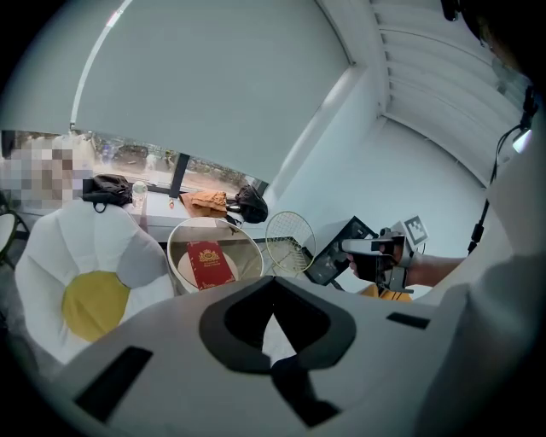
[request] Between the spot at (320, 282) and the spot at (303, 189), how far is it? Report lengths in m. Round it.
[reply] The actual distance between the spot at (303, 189) and the spot at (320, 282) is close to 1.3 m.
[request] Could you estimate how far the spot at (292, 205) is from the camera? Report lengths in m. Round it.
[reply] From where the picture was taken, the spot at (292, 205) is about 1.6 m away.
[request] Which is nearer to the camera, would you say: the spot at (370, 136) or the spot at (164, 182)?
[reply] Of the spot at (370, 136) and the spot at (164, 182), the camera is closer to the spot at (164, 182).
